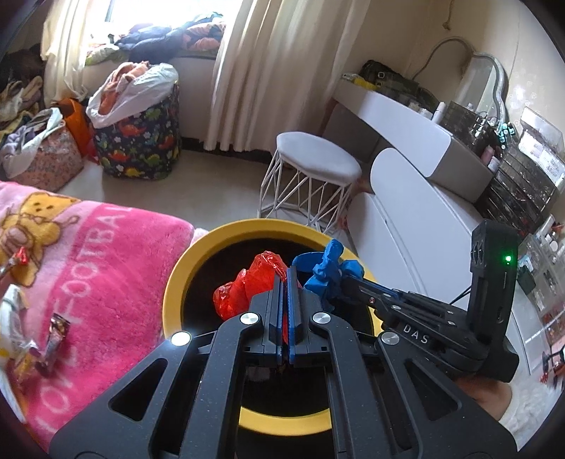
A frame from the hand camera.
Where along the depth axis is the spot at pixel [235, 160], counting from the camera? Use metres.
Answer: The depth is 1.392 m.
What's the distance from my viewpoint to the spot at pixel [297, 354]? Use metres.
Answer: Roughly 0.066 m.
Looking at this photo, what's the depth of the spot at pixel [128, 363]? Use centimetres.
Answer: Estimated at 13.9 cm.
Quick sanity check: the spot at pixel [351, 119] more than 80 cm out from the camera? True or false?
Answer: true
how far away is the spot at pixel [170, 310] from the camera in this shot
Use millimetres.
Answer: Approximately 170 mm.
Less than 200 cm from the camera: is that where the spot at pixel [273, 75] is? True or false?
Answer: true
